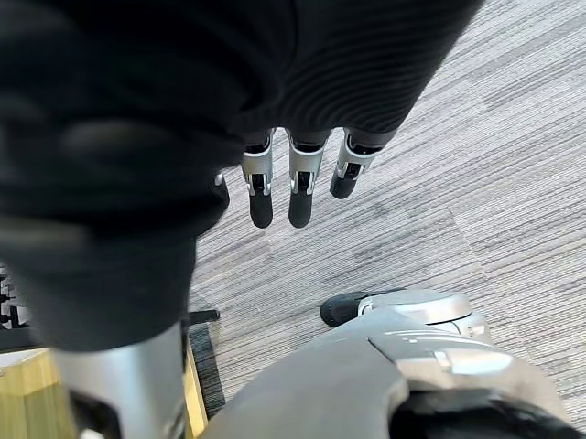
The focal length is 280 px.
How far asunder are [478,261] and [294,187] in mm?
467

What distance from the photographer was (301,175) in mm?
149

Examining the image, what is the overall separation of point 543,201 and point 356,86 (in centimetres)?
57.1

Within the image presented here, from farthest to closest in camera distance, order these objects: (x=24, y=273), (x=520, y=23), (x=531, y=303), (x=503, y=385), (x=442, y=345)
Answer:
(x=520, y=23)
(x=531, y=303)
(x=442, y=345)
(x=503, y=385)
(x=24, y=273)

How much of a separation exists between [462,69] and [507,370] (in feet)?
2.08

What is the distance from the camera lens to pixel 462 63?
54.4 centimetres

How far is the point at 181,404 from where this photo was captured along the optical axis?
72 millimetres

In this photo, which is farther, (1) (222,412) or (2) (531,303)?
(2) (531,303)

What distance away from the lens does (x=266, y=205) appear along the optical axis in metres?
0.17

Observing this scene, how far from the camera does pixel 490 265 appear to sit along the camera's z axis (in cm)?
47.5

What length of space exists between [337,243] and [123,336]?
549mm

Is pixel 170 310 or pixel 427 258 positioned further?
pixel 427 258

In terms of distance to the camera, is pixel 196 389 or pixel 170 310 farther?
pixel 196 389

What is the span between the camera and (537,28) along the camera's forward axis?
50.0cm

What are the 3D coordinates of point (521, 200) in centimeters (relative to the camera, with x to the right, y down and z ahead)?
(40.6, -5.2, 47.2)

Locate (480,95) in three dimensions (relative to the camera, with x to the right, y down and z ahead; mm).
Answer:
(371, -258, 522)

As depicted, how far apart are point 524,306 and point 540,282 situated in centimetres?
4.8

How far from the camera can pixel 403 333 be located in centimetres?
15.6

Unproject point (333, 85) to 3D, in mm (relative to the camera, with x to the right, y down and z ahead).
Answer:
(12, -36, 67)

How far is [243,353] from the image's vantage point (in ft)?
2.07

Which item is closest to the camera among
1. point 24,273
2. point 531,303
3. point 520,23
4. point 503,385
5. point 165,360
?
point 24,273

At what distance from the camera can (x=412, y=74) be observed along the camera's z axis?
0.224 feet
